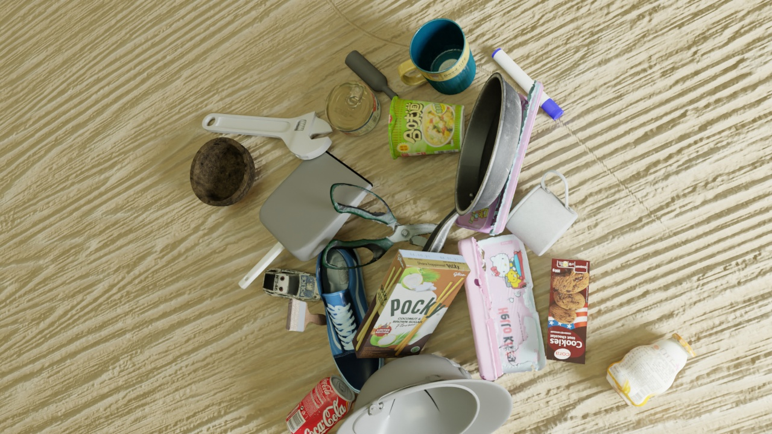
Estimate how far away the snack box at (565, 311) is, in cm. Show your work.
Edges: (571, 259), (565, 361)
True size across the line of sight ≈ 14.4 cm
Apparent size = √((571 - 565)² + (361 - 259)²) = 102 px
Focal length ≈ 550 px
Depth = focal length · true size / apparent size = 550 · 14.4 / 102 = 77.6 cm
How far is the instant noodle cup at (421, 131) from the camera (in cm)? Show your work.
Edges: (388, 126), (464, 126)
True size across the line of sight ≈ 11.7 cm
Apparent size = 464 - 388 = 76 px
Depth = focal length · true size / apparent size = 550 · 11.7 / 76 = 84.7 cm
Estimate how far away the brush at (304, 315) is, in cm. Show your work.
Edges: (287, 318), (325, 318)
True size across the line of sight ≈ 5.9 cm
Apparent size = 325 - 287 = 38 px
Depth = focal length · true size / apparent size = 550 · 5.9 / 38 = 85.4 cm
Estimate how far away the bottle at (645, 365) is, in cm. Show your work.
Edges: (617, 392), (686, 342)
True size across the line of sight ≈ 11.2 cm
Apparent size = √((686 - 617)² + (392 - 342)²) = 85 px
Depth = focal length · true size / apparent size = 550 · 11.2 / 85 = 72.5 cm
